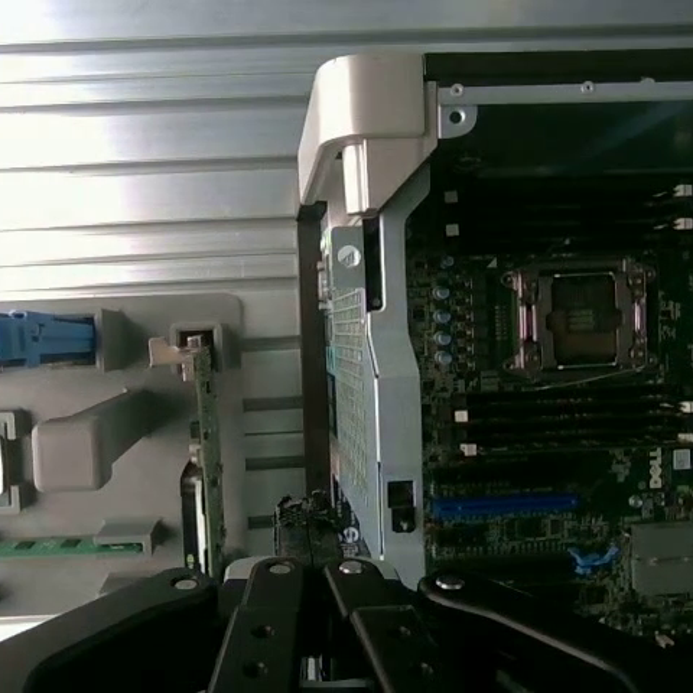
How wide is the processor socket from the gripper's point of view? 8.5 centimeters.
Tell me the distance from the viewpoint to the processor socket. 36.2 centimeters.
